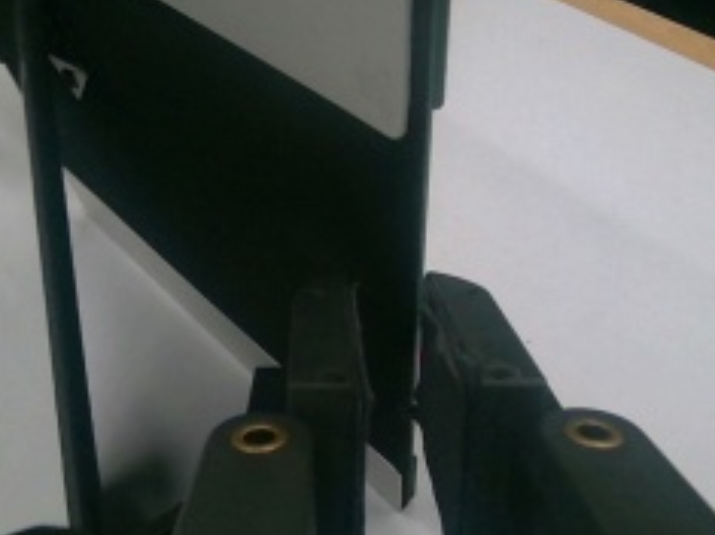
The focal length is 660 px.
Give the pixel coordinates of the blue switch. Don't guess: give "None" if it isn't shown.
None

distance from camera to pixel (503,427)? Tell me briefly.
7.6 cm.

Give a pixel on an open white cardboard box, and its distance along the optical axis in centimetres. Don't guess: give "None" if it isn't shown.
None

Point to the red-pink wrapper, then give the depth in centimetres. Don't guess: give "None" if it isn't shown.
None

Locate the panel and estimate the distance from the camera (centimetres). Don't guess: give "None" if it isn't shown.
(251,10), 8.7 cm

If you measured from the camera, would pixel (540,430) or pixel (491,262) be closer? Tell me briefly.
The nearer one is pixel (540,430).

